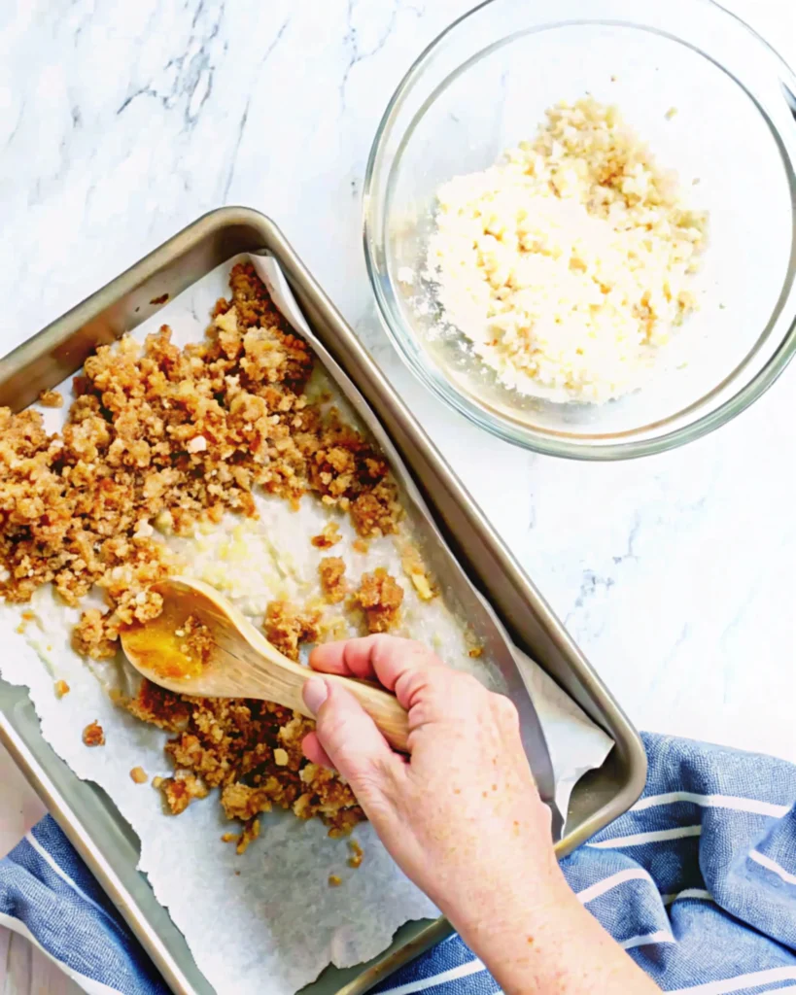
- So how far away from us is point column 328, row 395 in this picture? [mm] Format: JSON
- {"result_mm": 747}
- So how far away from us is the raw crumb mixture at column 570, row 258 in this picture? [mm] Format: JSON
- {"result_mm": 723}
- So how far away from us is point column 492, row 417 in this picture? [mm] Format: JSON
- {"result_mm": 716}
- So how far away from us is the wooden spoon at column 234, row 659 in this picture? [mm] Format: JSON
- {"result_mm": 701}
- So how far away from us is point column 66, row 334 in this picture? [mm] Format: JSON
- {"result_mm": 703}
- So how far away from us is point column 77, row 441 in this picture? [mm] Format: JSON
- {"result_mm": 718}
